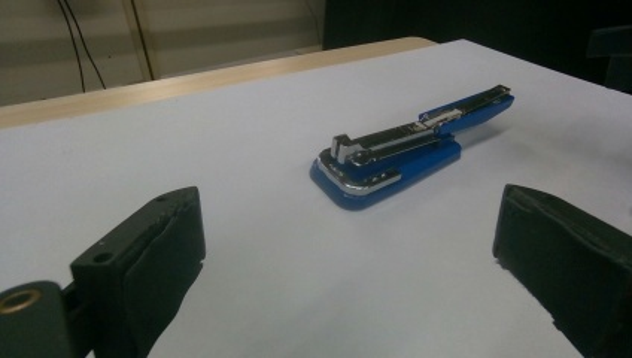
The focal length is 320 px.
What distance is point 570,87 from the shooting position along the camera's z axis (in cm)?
43.2

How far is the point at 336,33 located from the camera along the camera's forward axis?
4.723 feet

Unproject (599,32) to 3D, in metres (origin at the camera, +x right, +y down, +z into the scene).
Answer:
(0.231, -0.120, 0.263)

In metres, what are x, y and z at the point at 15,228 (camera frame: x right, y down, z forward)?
(-0.181, 0.030, 0.193)

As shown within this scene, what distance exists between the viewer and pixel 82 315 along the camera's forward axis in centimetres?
5.8

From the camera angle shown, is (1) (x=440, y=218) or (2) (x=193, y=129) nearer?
(1) (x=440, y=218)

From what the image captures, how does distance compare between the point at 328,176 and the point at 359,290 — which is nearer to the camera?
the point at 359,290

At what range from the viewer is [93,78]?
118.3 centimetres

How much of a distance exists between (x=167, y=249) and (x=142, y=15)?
1431mm

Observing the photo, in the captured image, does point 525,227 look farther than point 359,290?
No

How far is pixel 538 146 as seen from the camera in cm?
31.1

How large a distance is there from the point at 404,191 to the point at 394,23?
3.514ft

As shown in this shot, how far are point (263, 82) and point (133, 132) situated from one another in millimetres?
154

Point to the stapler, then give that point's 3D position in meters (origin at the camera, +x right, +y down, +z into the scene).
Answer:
[403, 152], at (0.069, -0.021, 0.256)

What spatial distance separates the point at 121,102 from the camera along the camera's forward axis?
1.184 feet

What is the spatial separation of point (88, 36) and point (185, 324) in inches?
52.80

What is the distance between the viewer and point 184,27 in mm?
1318

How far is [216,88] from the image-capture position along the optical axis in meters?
0.353
